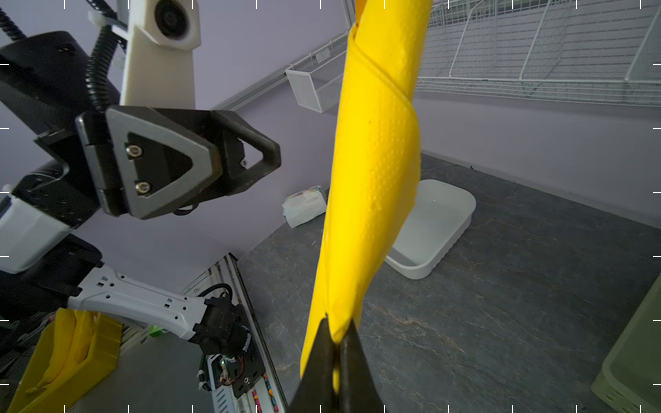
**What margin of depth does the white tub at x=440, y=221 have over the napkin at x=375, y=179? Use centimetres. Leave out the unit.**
51.9

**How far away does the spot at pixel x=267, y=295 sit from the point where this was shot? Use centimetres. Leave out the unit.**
62.9

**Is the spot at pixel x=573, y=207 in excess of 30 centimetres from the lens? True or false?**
True.

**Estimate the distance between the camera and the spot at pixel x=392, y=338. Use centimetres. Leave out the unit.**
45.3

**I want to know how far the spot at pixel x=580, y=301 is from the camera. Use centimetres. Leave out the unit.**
39.1

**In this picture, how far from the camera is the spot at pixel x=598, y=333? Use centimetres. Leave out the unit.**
35.7

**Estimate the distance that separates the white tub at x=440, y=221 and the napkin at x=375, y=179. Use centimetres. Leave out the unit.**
58.2

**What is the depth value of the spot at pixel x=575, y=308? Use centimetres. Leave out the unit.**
38.7

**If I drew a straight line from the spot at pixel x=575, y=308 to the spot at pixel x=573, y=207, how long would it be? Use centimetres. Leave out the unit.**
22.3

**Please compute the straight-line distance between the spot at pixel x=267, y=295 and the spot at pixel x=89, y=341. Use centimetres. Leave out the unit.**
48.9

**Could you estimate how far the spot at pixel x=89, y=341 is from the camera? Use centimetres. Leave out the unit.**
62.2

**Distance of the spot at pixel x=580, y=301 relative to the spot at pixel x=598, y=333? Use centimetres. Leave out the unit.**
4.8

